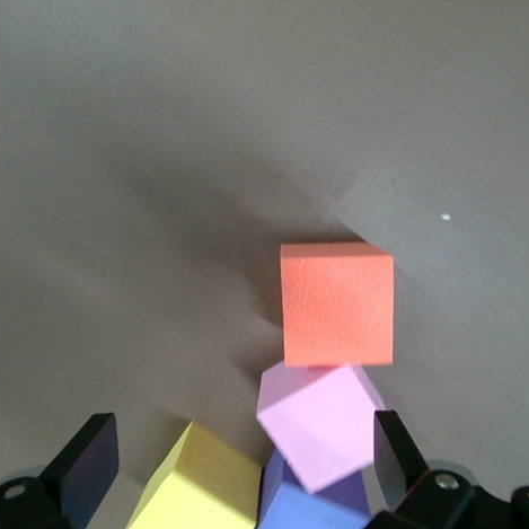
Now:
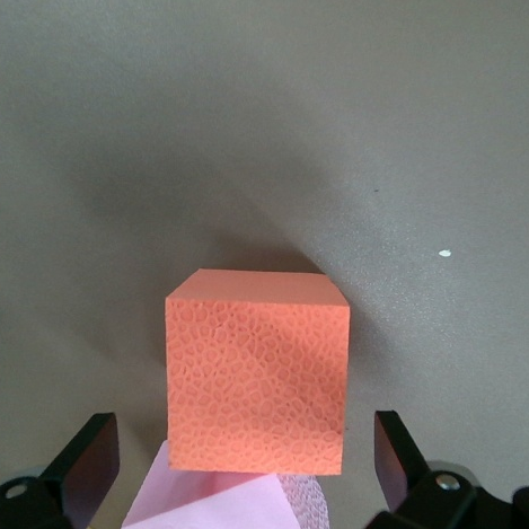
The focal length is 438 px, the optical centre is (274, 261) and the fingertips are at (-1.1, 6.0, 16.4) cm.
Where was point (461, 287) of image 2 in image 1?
[460, 239]
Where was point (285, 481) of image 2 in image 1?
[355, 369]
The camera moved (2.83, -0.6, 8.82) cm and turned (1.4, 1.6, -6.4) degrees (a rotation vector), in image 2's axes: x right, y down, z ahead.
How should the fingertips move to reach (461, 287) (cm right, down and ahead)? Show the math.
In image 1: (460, 239)
Lens distortion: small
Corrected for the turn = (460, 239) rotated by (-1.4, -1.6, 6.4) degrees = (446, 270)
Shift in y = 270 − 287 = -17 px
Pixels from centre = 270 − 261 = 9 px
Depth = (focal length × move down − pixels from centre × move ahead) / shift = (438 × (-0.6) − 9 × 8.82) / (-17) = (-262.8 − 79.38) / (-17) = -342.18 / (-17) = 20.1 cm
Right of the camera = (x − centre x) × depth / focal length = (461 − 274) × 20.1 / 438 = 8.6 cm
Down from the camera = (y − centre y) × depth / focal length = (287 − 261) × 20.1 / 438 = 1.2 cm
From the fingertips = (right, down, depth) − fingertips = (8.6, 1.2, 20.1) − (-1.1, 6.0, 16.4) = (9.7, -4.8, 3.7) cm
Would the fingertips close on that exact spot? no
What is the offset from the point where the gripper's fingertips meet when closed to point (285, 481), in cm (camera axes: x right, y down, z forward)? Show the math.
In image 1: (355, 369)
Lens distortion: small
Corrected for the turn = (355, 369) rotated by (-1.4, -1.6, 6.4) degrees = (330, 388)
Shift in y = 388 − 481 = -93 px
Pixels from centre = 388 − 261 = 127 px
Depth = (focal length × move down − pixels from centre × move ahead) / shift = (438 × (-0.6) − 127 × 8.82) / (-93) = (-262.8 − 1120.14) / (-93) = -1382.94 / (-93) = 14.9 cm
Right of the camera = (x − centre x) × depth / focal length = (285 − 274) × 14.9 / 438 = 0.4 cm
Down from the camera = (y − centre y) × depth / focal length = (481 − 261) × 14.9 / 438 = 7.5 cm
From the fingertips = (right, down, depth) − fingertips = (0.4, 7.5, 14.9) − (-1.1, 6.0, 16.4) = (1.5, 1.5, -1.5) cm
Would the fingertips close on that exact spot? maybe
